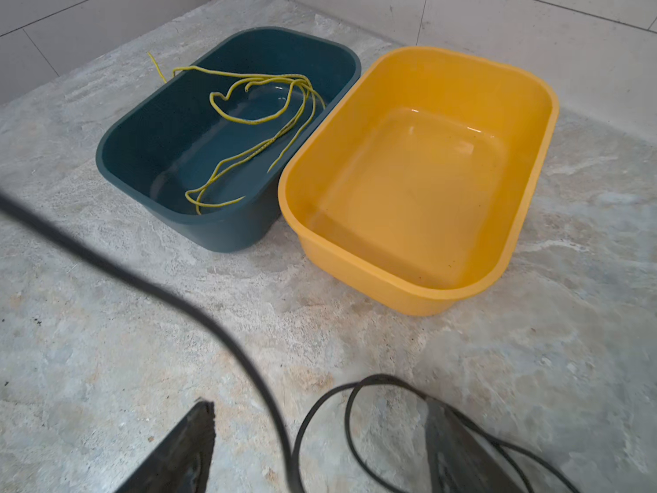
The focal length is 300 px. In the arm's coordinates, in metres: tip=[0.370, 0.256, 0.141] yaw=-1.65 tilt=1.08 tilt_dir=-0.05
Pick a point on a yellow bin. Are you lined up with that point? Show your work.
Yellow bin: at (407, 183)
Where the gripper would land if lowered straight down: (324, 446)
Error right in the image: about 0.088 m
Error up in the image: about 0.206 m
Image right, in the arm's axes = (cos(yaw), sin(yaw)) = (cos(-1.65), sin(-1.65)) = (-0.079, -0.997)
Image up, in the arm's axes = (-sin(yaw), cos(yaw)) = (0.997, -0.079)
Move = error right * image right + error up * image up = 0.088 * (-0.079, -0.997) + 0.206 * (0.997, -0.079) = (0.198, -0.104) m
New position = tip + move = (0.370, 0.256) + (0.198, -0.104) = (0.568, 0.152) m
Distance to move = sqrt(0.198^2 + (-0.104)^2) = 0.224 m
Lined up (within 0.02 m)? 0.224 >= 0.02, so no
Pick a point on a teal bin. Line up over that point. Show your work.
Teal bin: at (161, 151)
Where the gripper would land if lowered straight down: (324, 446)
Error right in the image: about -0.163 m
Error up in the image: about 0.243 m
Image right, in the arm's axes = (cos(yaw), sin(yaw)) = (cos(-1.65), sin(-1.65)) = (-0.079, -0.997)
Image up, in the arm's axes = (-sin(yaw), cos(yaw)) = (0.997, -0.079)
Move = error right * image right + error up * image up = -0.163 * (-0.079, -0.997) + 0.243 * (0.997, -0.079) = (0.255, 0.143) m
New position = tip + move = (0.370, 0.256) + (0.255, 0.143) = (0.625, 0.399) m
Distance to move = sqrt(0.255^2 + 0.143^2) = 0.292 m
Lined up already (within 0.02 m)? 0.292 >= 0.02, so no
